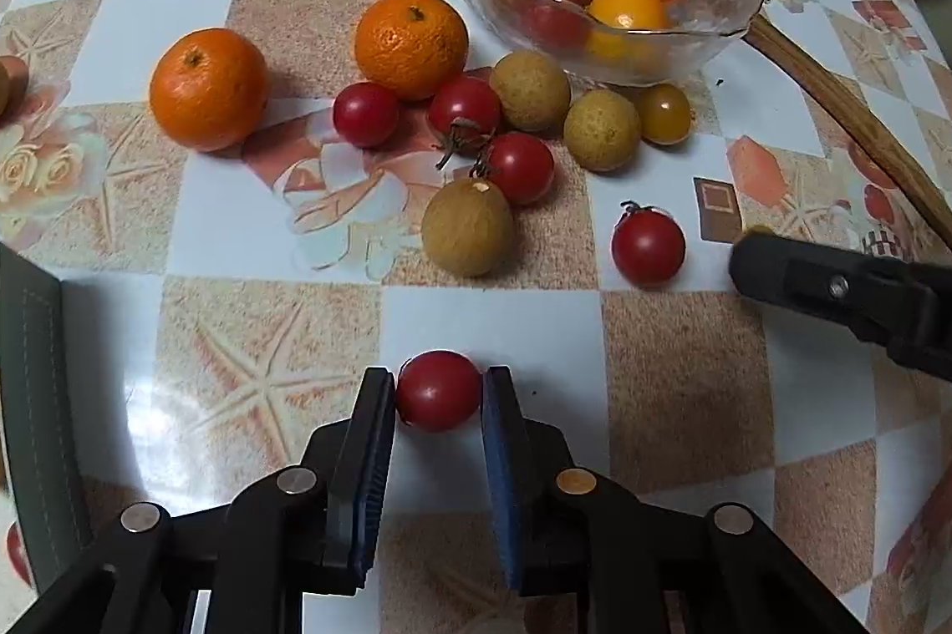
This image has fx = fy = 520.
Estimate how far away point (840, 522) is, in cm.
13.3
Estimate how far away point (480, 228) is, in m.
0.132
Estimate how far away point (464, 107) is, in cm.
14.9
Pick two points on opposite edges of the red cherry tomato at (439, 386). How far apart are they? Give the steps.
Physical span: about 2.0 cm
Endpoints: (439, 350), (439, 433)
Span in pixels = 433 - 350 = 83 px
